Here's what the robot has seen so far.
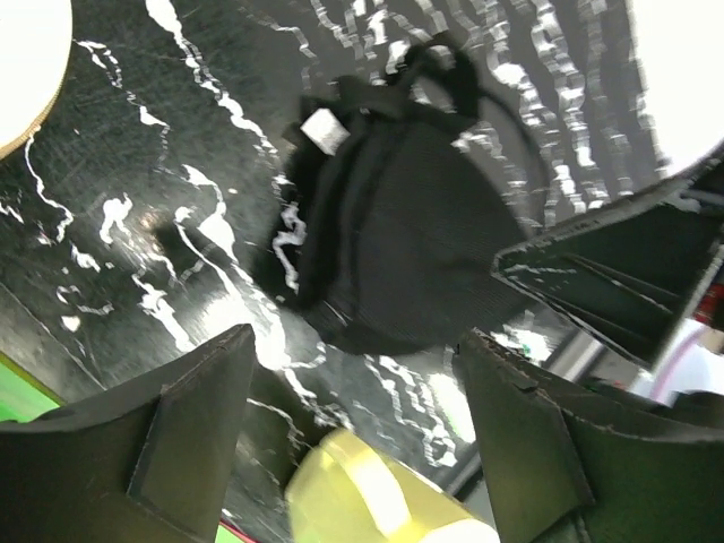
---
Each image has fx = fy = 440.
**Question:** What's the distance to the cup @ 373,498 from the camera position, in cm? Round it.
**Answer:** 19 centimetres

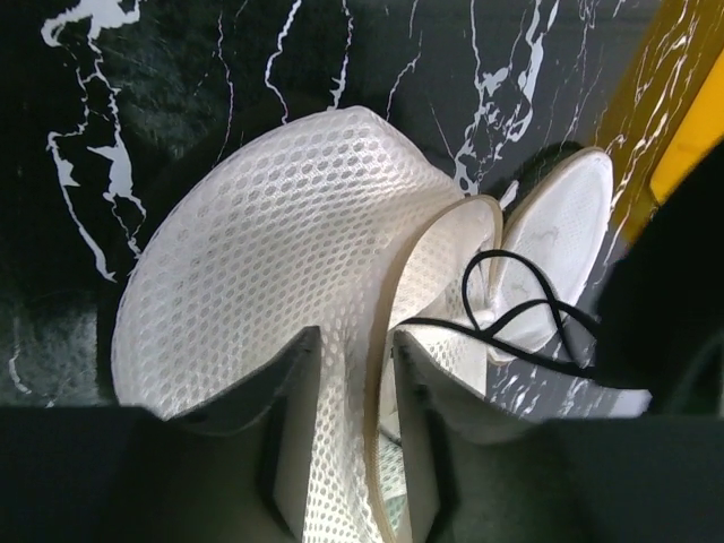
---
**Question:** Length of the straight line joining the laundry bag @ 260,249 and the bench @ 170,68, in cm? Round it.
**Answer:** 6 centimetres

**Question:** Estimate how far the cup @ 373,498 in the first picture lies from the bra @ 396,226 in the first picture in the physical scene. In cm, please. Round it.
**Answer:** 14 centimetres

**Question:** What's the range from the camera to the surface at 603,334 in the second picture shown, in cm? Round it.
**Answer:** 14 centimetres

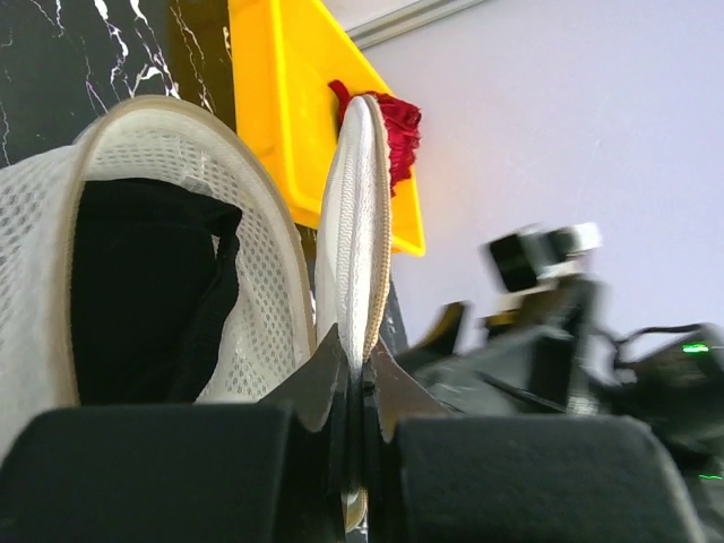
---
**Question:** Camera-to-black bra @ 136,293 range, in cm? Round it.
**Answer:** 23 centimetres

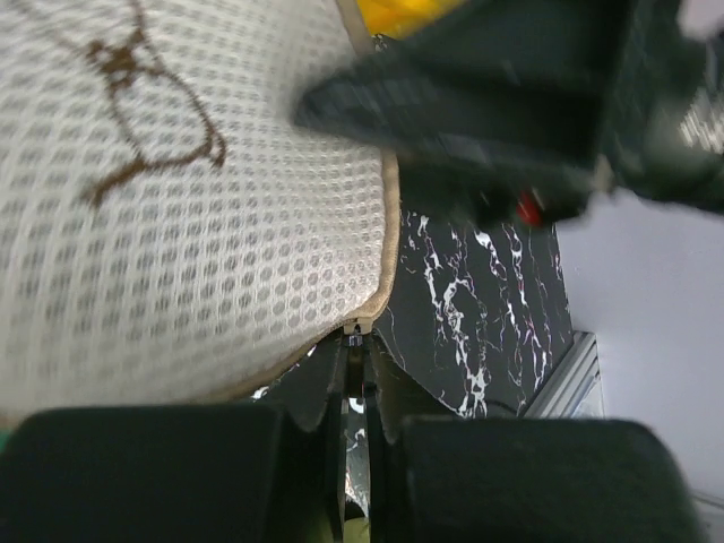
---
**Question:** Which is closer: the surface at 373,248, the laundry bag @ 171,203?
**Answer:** the laundry bag @ 171,203

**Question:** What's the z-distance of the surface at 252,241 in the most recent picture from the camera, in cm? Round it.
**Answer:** 11 centimetres

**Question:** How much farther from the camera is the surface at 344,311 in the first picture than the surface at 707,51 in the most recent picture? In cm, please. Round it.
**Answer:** 10 centimetres

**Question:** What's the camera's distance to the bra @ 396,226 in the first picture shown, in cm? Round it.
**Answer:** 25 centimetres

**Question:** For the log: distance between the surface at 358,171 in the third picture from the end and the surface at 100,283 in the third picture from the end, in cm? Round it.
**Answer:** 9 centimetres

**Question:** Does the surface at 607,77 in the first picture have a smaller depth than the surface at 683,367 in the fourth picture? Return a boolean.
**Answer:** true

